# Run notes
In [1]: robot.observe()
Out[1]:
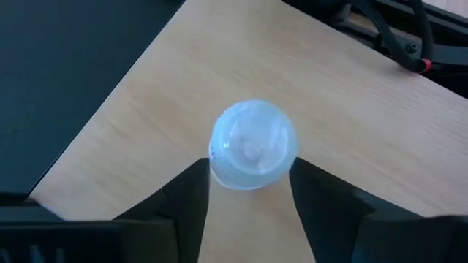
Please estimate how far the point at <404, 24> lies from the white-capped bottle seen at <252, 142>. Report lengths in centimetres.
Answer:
22.6
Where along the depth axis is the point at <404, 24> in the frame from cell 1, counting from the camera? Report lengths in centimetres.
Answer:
23.5
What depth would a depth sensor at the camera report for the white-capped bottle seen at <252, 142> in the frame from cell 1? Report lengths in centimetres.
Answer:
12.4
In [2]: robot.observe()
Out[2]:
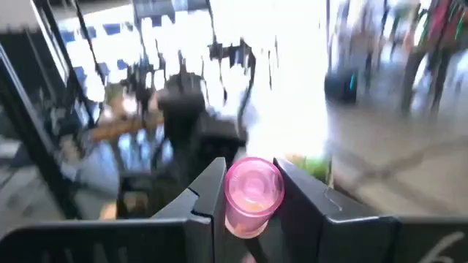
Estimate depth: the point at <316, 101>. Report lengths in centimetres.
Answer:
366.8
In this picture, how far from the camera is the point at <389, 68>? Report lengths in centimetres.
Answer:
324.8
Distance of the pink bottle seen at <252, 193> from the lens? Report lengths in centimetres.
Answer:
8.4
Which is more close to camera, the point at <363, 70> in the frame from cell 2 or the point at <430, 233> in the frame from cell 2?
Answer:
point at <430, 233> in the frame from cell 2
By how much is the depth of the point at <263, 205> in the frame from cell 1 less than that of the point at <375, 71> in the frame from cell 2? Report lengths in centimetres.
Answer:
320.2
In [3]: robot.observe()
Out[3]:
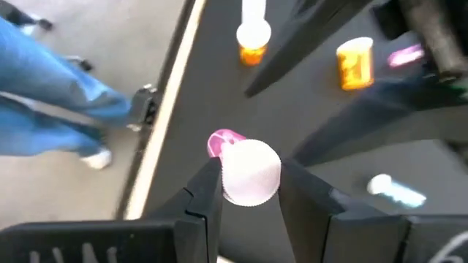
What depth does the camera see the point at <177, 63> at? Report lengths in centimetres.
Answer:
42.1
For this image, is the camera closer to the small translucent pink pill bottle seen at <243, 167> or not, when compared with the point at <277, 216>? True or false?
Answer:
True
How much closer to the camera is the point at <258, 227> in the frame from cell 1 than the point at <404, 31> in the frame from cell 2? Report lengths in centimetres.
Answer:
290.3
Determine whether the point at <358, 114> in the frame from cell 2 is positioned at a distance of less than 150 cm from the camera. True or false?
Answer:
False
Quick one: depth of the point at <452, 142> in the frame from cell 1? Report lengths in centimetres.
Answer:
16.3
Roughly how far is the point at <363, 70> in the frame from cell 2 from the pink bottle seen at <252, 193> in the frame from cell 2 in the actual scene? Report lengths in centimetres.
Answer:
391.3
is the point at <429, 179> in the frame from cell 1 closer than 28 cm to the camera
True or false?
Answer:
True
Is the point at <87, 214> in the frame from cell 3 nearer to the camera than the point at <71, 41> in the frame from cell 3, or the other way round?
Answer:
point at <87, 214> in the frame from cell 3
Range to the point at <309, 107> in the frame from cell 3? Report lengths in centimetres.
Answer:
39.1
